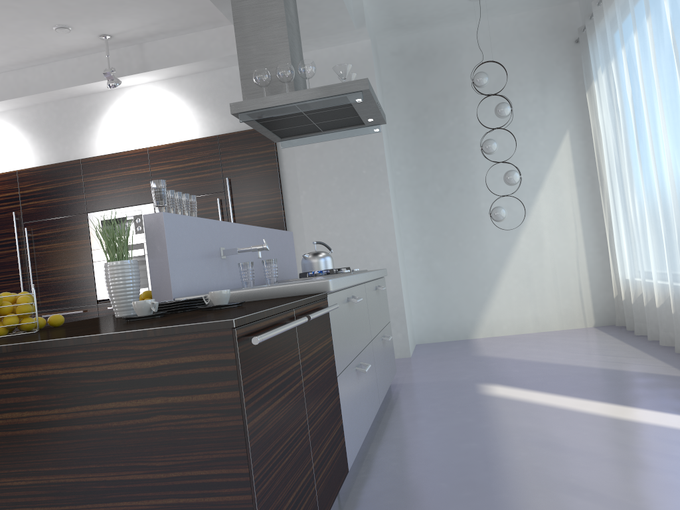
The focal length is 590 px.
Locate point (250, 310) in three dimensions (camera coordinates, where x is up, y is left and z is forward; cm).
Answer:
(-17, 27, 177)

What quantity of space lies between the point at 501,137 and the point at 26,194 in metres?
5.31

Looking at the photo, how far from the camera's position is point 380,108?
14.0ft

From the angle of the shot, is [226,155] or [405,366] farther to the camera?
[226,155]

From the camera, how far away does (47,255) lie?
651 centimetres

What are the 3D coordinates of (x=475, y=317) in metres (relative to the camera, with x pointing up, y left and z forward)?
(-0.69, -1.51, 6.55)

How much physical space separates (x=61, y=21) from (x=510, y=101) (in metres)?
4.58

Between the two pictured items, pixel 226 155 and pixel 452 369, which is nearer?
pixel 452 369

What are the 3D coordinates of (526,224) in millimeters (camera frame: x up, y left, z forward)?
(338, -2040, 6450)

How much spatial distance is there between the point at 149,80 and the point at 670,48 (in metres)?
4.88

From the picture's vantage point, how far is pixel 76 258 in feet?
21.1

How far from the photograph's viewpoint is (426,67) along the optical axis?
6657mm

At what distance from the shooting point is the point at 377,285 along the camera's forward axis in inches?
164

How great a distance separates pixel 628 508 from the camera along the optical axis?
6.68ft

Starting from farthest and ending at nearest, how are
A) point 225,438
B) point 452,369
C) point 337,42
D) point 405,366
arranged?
1. point 337,42
2. point 405,366
3. point 452,369
4. point 225,438

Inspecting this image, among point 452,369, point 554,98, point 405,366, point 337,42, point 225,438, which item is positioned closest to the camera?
point 225,438

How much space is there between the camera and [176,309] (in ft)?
7.37

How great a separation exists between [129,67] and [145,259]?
2.00 m

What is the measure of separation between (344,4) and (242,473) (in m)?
4.51

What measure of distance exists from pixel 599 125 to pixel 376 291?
3.38 metres

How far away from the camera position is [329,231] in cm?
598

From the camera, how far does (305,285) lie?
253 cm

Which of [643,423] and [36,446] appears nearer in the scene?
[36,446]
